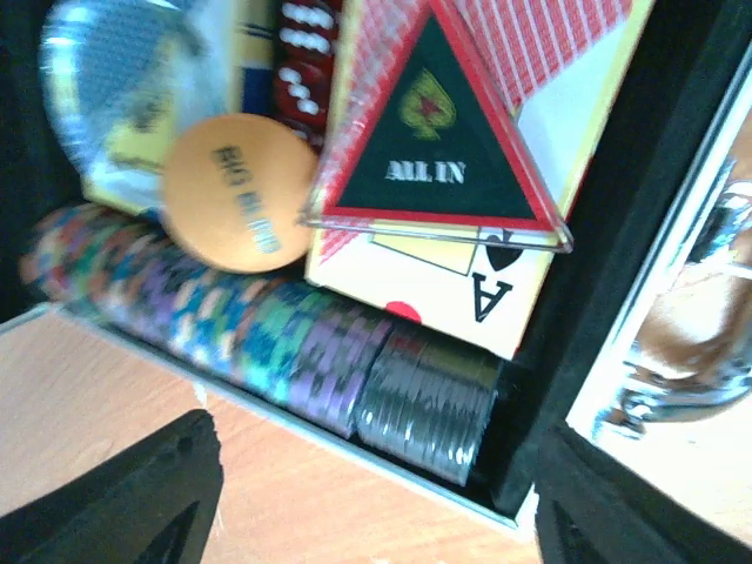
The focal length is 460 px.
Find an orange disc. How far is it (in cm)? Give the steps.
Location: (239, 170)
Opposite edges: (232, 270), (242, 114)
Apparent size = sqrt((242 - 232)^2 + (270 - 114)^2) = 156 px
True size ≈ 4.8 cm
Distance = focal length * true size / apparent size = 460 * 4.8 / 156 = 14.2 cm
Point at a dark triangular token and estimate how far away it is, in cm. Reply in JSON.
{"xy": [440, 153], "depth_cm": 10.9}
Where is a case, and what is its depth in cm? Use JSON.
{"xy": [683, 102], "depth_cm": 8.7}
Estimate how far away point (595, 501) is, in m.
0.068
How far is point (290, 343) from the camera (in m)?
0.138
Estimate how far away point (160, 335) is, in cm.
15.7
